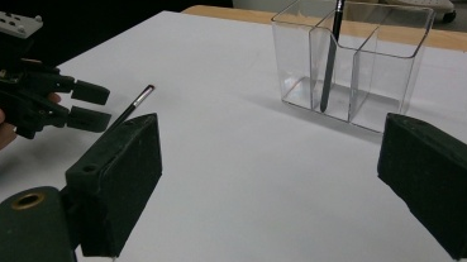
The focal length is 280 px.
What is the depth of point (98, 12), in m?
1.275
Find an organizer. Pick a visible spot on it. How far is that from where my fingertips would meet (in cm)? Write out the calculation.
Where the fingertips would meet: at (266, 125), depth ≈ 11.2 cm
Organizer: at (384, 29), depth ≈ 26.0 cm
Ahead = object depth − fingertip depth = 26.0 − 11.2 = 14.8 cm
Right of the fingertips ≈ 12.3 cm
Down from the fingertips ≈ -8.3 cm
Straight-line distance = √(ahead² + right² + down²) = √(14.8² + 12.3² + (-8.3)²) = 21.0 cm
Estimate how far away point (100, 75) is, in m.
0.464
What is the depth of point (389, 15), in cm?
25.1
